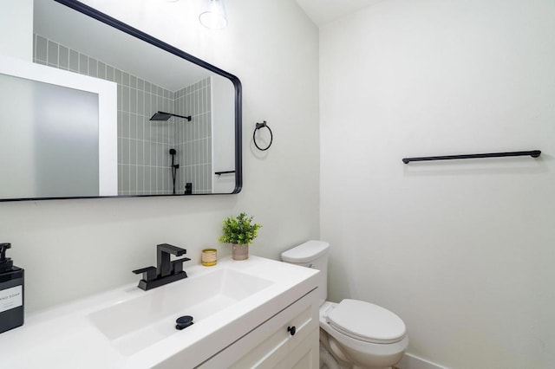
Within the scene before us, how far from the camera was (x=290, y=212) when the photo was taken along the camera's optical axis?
167 centimetres

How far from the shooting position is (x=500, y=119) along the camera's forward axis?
1400 mm

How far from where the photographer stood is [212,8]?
106 cm

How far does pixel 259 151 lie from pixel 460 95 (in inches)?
48.7

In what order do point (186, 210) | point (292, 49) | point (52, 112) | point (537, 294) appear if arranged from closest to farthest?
point (52, 112) → point (186, 210) → point (537, 294) → point (292, 49)

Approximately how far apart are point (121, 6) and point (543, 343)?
7.86 feet

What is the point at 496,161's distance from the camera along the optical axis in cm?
141

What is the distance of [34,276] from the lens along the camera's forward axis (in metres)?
0.68

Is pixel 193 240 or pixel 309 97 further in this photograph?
pixel 309 97

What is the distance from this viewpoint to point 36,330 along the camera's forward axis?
0.60 metres

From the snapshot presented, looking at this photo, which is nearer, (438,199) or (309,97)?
(438,199)

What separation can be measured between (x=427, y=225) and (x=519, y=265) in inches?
18.1

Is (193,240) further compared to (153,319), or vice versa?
(193,240)

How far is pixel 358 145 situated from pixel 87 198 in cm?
163

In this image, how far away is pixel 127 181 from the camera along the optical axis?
0.87m

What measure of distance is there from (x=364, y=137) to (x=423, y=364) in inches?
59.4

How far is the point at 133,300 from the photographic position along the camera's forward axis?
77 cm

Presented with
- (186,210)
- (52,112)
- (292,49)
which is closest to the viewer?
(52,112)

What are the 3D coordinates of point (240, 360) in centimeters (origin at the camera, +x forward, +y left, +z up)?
(68, 10, -47)

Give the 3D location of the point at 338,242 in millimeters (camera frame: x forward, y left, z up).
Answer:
(1936, -467, -447)

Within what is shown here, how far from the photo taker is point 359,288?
1.84m

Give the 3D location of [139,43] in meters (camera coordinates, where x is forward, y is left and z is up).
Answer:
(0.92, 0.50, 0.51)

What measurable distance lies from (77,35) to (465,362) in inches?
93.5
